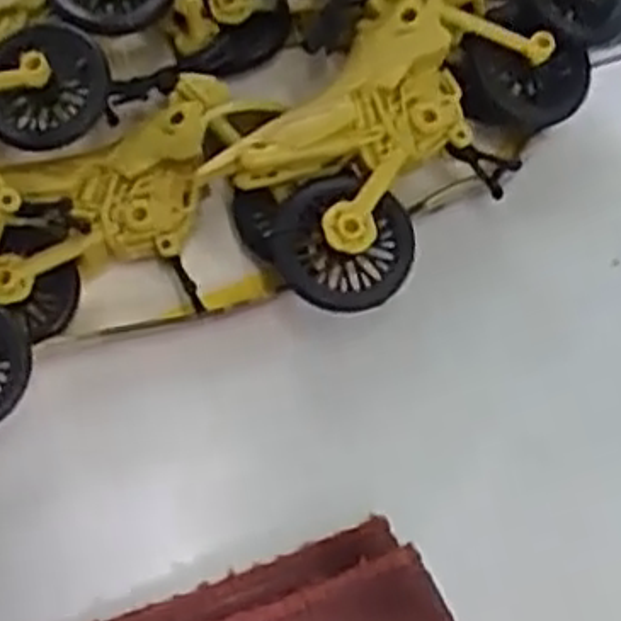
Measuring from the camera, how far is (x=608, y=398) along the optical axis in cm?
29.9

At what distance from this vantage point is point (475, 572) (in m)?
0.28

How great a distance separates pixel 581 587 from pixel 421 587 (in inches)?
1.82

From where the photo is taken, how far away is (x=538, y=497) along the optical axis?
11.19 inches

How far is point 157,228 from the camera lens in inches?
11.63

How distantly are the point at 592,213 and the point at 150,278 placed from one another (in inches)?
5.28

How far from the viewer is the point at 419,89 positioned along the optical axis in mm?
301

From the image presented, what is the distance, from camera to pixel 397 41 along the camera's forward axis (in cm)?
29.8

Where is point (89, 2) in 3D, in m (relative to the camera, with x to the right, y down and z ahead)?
(-0.064, -0.088, 0.305)

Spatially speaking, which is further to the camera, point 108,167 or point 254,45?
point 254,45

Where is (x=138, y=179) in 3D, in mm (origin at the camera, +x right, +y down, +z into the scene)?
(-49, -37, 298)

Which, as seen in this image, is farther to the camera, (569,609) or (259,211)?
(259,211)

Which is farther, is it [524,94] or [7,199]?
[524,94]

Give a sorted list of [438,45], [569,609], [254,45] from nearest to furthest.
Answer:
[569,609]
[438,45]
[254,45]

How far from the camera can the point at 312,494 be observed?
0.919ft

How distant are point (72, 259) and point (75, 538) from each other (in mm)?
79

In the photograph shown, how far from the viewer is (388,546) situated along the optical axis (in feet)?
0.87

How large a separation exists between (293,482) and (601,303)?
0.349 ft

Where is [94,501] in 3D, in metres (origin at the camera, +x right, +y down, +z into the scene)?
(-0.059, 0.052, 0.282)

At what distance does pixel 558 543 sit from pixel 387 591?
0.171 ft

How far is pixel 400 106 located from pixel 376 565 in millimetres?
128

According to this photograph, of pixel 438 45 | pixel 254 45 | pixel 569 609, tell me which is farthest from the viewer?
pixel 254 45

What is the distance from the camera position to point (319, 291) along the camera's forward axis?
0.28m
